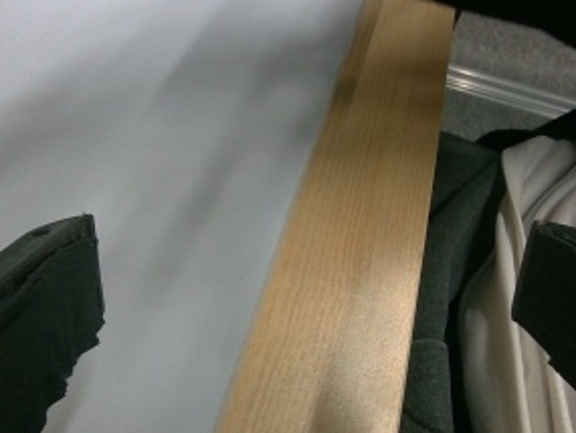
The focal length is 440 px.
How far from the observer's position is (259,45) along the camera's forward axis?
0.23 m

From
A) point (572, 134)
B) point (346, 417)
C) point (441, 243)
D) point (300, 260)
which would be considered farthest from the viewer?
point (572, 134)

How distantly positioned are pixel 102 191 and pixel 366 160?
0.404 ft

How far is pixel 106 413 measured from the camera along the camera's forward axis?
0.419 feet

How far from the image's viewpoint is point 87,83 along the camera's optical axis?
201mm

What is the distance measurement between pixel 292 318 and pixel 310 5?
0.586 feet

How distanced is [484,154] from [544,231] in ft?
0.64

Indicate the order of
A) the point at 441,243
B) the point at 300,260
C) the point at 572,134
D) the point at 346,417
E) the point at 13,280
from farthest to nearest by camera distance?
the point at 572,134 > the point at 441,243 > the point at 300,260 > the point at 346,417 > the point at 13,280

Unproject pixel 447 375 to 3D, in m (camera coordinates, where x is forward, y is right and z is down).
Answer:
(0.175, 0.063, 0.063)

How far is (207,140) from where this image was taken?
189 mm

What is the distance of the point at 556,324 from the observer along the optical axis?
84 mm

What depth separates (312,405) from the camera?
5.97 inches

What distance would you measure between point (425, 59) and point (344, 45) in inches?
2.44

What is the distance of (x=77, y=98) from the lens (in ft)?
0.64

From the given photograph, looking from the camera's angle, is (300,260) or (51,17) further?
(51,17)

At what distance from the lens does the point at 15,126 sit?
0.600ft

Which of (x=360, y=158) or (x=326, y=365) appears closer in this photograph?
(x=326, y=365)

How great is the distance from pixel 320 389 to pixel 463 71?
1.21m

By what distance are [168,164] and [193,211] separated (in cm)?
2.5

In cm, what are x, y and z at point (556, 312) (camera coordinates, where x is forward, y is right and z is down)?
(8.4, 5.0, 1.8)

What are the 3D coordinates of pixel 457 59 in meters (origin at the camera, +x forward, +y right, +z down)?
(1.214, 0.459, -0.425)

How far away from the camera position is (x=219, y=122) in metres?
0.20

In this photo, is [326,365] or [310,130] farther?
[310,130]
